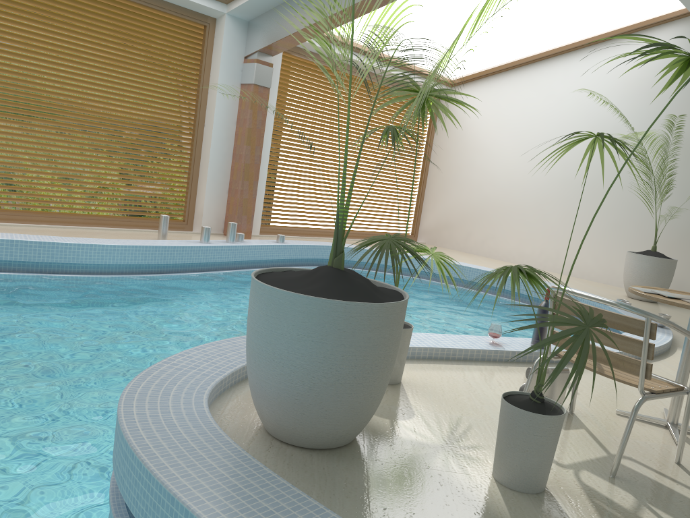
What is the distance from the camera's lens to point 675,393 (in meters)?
2.70

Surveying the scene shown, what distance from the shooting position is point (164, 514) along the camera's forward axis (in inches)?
72.1

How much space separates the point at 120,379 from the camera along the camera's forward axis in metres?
3.50

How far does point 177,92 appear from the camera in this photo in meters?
8.43

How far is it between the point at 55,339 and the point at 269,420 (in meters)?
2.31

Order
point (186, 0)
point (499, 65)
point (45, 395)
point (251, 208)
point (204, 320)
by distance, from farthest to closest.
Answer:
point (499, 65) → point (251, 208) → point (186, 0) → point (204, 320) → point (45, 395)

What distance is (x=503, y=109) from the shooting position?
439 inches

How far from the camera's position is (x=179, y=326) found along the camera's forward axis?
4753 millimetres

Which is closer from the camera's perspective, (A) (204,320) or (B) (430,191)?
(A) (204,320)

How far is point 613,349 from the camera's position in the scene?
4.66m

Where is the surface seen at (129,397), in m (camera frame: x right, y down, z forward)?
(-0.88, 0.57, 2.44)

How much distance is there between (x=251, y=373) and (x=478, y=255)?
9.54 metres

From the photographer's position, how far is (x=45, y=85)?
23.6 ft

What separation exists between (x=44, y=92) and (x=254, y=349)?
6.35 metres

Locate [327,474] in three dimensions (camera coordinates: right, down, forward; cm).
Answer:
(-7, 80, 221)

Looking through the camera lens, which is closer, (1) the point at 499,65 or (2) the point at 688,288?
(2) the point at 688,288

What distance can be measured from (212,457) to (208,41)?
742 cm

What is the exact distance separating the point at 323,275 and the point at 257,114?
6559 mm

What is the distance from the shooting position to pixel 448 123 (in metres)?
12.0

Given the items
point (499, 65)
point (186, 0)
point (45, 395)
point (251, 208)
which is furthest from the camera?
point (499, 65)

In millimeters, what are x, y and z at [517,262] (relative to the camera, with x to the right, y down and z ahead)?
(3163, 68, 10935)

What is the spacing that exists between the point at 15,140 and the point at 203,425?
20.4 ft
